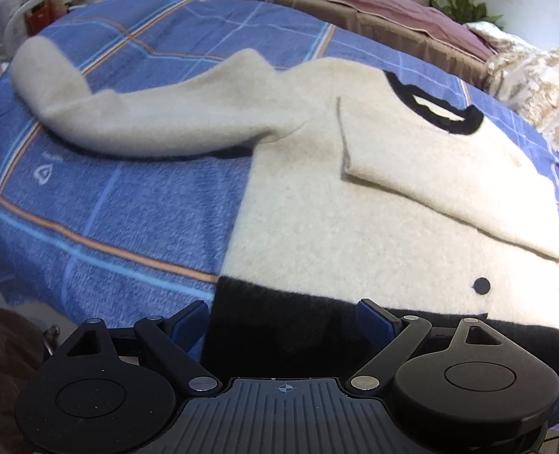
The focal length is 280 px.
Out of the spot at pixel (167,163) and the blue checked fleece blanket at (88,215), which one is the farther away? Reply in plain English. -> From the camera's viewpoint, the farther of the spot at pixel (167,163) and the blue checked fleece blanket at (88,215) is the spot at pixel (167,163).
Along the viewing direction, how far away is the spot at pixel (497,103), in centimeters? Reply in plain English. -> The depth of the spot at pixel (497,103) is 43.5 cm.
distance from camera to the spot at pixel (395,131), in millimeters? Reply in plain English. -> The camera sees the spot at pixel (395,131) at a depth of 293 mm.
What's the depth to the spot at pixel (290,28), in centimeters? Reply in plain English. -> The z-distance from the camera to the spot at pixel (290,28) is 41.5 cm.
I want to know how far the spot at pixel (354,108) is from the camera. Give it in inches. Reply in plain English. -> The distance between the lens and the spot at pixel (354,108) is 11.6 in.
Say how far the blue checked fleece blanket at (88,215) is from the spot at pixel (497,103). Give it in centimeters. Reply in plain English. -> Taking depth into account, the blue checked fleece blanket at (88,215) and the spot at pixel (497,103) are 75.8 cm apart.
